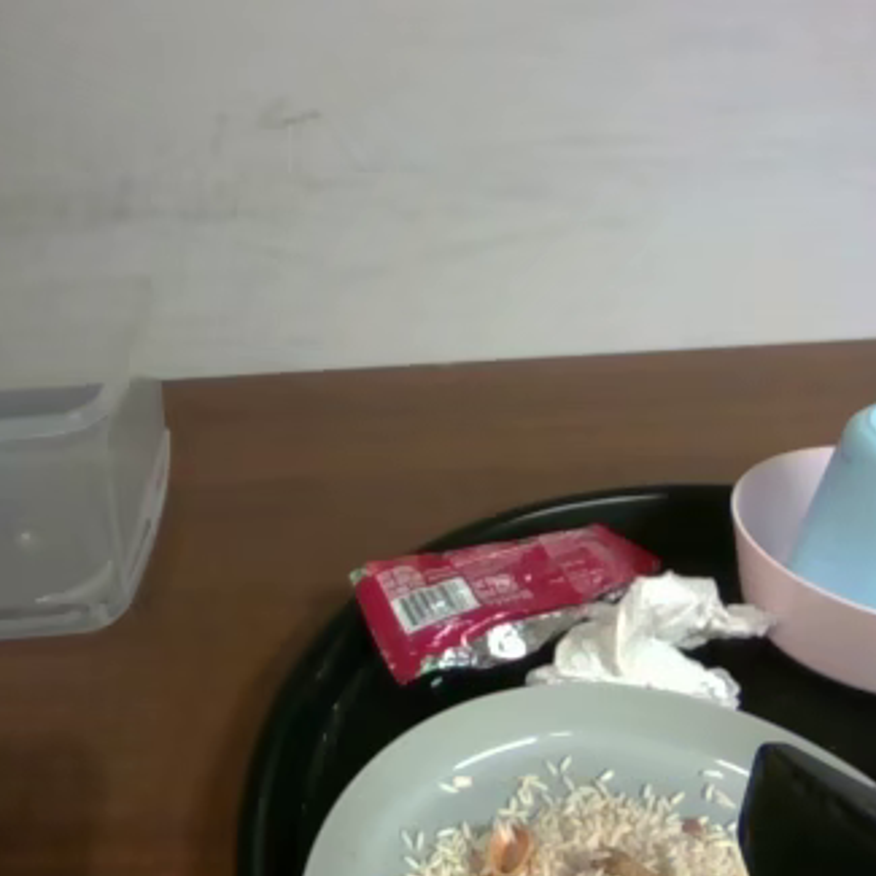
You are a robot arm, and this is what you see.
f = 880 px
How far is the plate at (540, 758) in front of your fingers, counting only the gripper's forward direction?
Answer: 15.9 centimetres
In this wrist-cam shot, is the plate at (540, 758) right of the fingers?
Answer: yes
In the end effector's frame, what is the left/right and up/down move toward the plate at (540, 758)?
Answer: right by 7.5 centimetres and down by 14.5 centimetres
